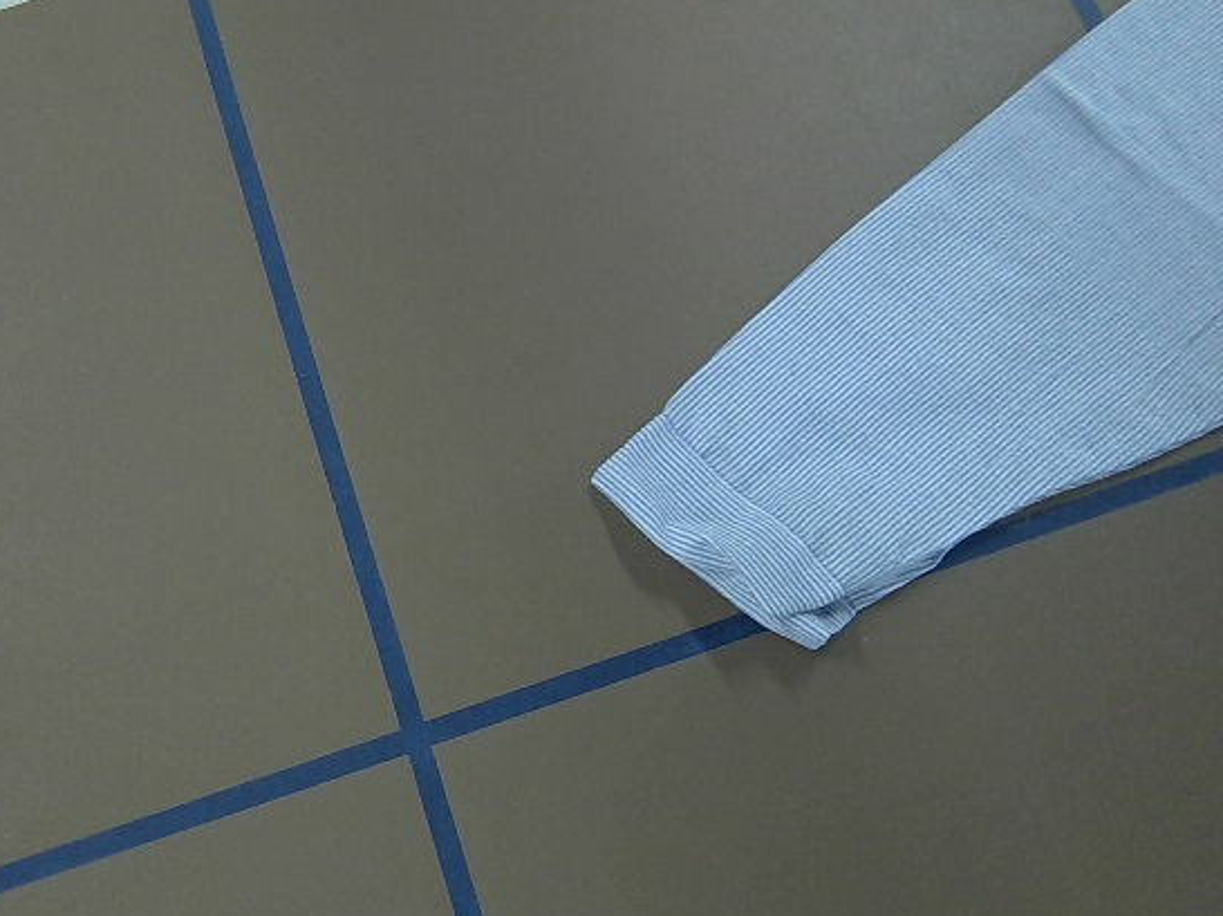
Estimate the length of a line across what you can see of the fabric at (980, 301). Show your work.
Real span ≈ 15.1 cm
Edge pixels: (894, 197), (1118, 468)
Apparent span = sqrt((1118 - 894)^2 + (468 - 197)^2) = 352 px
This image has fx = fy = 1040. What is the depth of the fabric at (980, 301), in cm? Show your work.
Depth = focal length * real span / apparent span = 1040 * 15.1 / 352 = 44.6 cm
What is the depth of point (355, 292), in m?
0.47
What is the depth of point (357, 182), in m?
0.48
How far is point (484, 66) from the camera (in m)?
0.50
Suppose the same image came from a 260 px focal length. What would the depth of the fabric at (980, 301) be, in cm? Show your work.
Depth = focal length * real span / apparent span = 260 * 15.1 / 352 = 11.2 cm
